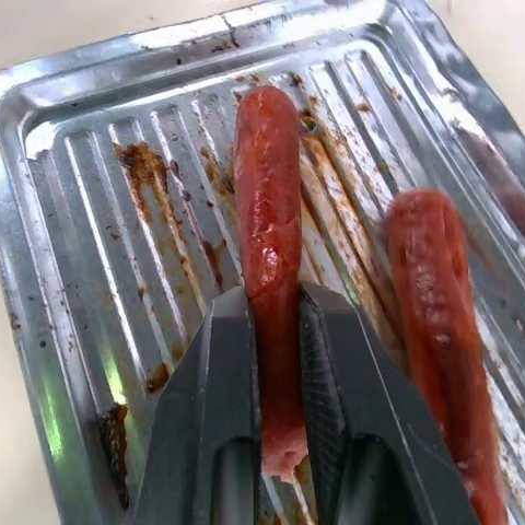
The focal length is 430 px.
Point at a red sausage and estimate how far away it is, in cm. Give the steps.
Pixel: (269, 197)
Edges: (264, 85), (276, 474)
Size in the image = sqrt((276 - 264)^2 + (474 - 85)^2) = 389 px
Real size ≈ 9.3 cm
Depth = focal length * real size / size in the image = 430 * 9.3 / 389 = 10.3 cm
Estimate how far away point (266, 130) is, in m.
0.103
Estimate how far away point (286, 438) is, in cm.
8.7
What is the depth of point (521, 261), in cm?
12.3
